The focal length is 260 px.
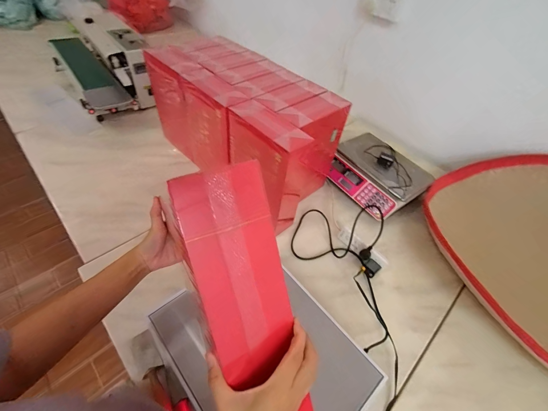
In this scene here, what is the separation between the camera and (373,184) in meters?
0.961

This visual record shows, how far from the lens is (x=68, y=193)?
37.09 inches

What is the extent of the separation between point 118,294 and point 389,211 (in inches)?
32.74

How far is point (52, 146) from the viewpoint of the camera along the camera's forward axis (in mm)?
1055

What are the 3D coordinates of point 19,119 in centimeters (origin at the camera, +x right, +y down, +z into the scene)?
(-102.1, -34.4, 105.5)

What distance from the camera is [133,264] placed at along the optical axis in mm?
434

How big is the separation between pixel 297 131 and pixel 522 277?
108.4 cm

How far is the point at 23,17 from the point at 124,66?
1.125m

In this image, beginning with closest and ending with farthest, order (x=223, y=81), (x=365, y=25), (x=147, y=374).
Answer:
(x=147, y=374)
(x=223, y=81)
(x=365, y=25)

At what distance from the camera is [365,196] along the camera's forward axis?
3.167 ft

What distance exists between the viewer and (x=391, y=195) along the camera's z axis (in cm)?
93.2

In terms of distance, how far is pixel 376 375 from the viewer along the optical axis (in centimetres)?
52.2

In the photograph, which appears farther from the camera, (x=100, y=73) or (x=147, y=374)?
(x=100, y=73)

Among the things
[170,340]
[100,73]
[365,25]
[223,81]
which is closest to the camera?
[170,340]

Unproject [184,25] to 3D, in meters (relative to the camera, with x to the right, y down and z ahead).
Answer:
(-0.691, -1.390, 2.023)

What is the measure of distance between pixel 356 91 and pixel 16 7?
2087mm

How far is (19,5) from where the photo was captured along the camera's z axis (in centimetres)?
157.7

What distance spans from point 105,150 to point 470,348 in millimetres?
1426

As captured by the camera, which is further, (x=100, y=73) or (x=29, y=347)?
(x=100, y=73)

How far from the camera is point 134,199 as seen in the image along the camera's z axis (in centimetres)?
91.2

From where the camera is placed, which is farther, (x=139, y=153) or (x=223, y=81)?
(x=139, y=153)

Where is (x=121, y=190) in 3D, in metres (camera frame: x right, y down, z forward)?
(-0.547, -0.056, 0.943)

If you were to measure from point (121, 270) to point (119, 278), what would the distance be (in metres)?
0.013
